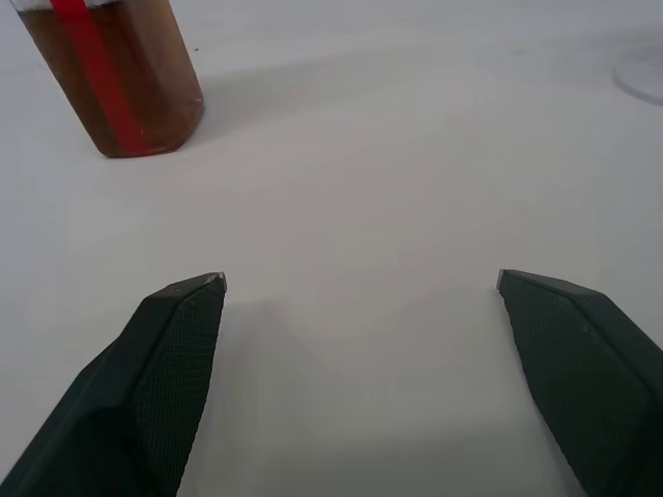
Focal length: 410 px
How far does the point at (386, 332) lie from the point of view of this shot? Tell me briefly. In this image, the depth of the point at (386, 332) is roughly 10.1 cm.
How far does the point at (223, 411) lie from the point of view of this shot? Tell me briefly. In this image, the depth of the point at (223, 411) is roughly 9.0 cm.
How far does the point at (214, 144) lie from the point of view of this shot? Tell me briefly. In this image, the depth of the point at (214, 144) is roughly 18.3 cm.
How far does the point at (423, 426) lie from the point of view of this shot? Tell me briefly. In this image, the depth of the point at (423, 426) is roughly 8.4 cm.
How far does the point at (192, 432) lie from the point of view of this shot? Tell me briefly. In this image, the depth of the point at (192, 432) is roughly 7.8 cm.
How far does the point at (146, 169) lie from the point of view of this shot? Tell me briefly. In this image, the depth of the point at (146, 169) is roughly 17.4 cm.
